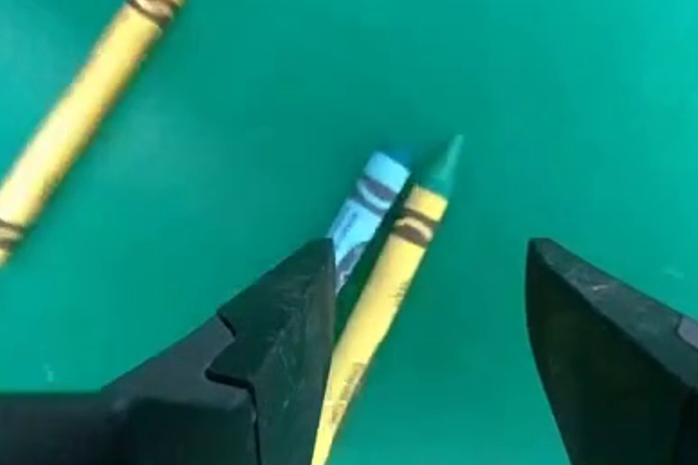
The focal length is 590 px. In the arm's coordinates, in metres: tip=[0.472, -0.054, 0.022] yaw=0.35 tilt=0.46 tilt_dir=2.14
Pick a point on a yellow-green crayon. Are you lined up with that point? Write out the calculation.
Yellow-green crayon: pixel (386, 285)
Where the gripper would land: (441, 265)
Error right in the image: about -0.012 m
Error up in the image: about -0.004 m
Image right, in the arm's axes = (cos(yaw), sin(yaw)) = (cos(0.35), sin(0.35)) = (0.939, 0.343)
Image up, in the arm's axes = (-sin(yaw), cos(yaw)) = (-0.343, 0.939)
Move = error right * image right + error up * image up = -0.012 * (0.939, 0.343) + (-0.004) * (-0.343, 0.939) = (-0.010, -0.008) m
New position = tip + move = (0.472, -0.054) + (-0.010, -0.008) = (0.462, -0.062) m
Length of the move = sqrt((-0.010)^2 + (-0.008)^2) = 0.013 m
Lined up (within 0.02 m)? 0.013 < 0.02, so yes
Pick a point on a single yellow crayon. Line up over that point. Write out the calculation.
Single yellow crayon: pixel (74, 114)
Where the gripper would land: (441, 265)
Error right in the image: about -0.083 m
Error up in the image: about 0.033 m
Image right, in the arm's axes = (cos(yaw), sin(yaw)) = (cos(0.35), sin(0.35)) = (0.939, 0.343)
Image up, in the arm's axes = (-sin(yaw), cos(yaw)) = (-0.343, 0.939)
Move = error right * image right + error up * image up = -0.083 * (0.939, 0.343) + 0.033 * (-0.343, 0.939) = (-0.089, 0.003) m
New position = tip + move = (0.472, -0.054) + (-0.089, 0.003) = (0.383, -0.051) m
Length of the move = sqrt((-0.089)^2 + 0.003^2) = 0.089 m
Lined up before moving (within 0.02 m)? 0.089 >= 0.02, so no
